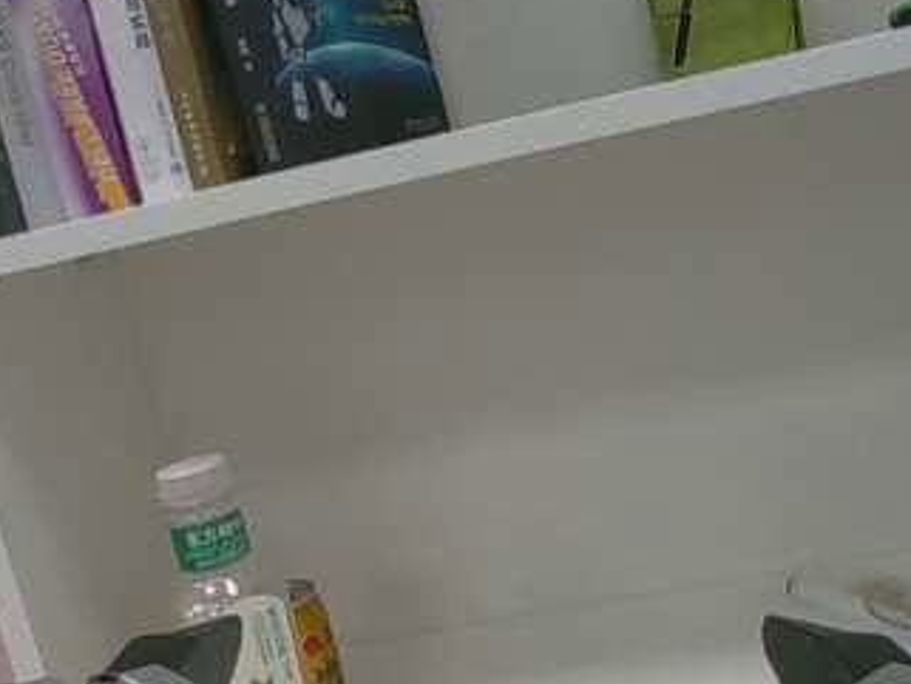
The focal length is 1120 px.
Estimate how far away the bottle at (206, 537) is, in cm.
58.2
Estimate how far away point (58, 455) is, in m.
0.65
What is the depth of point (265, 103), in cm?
56.8
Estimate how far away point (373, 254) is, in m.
0.77
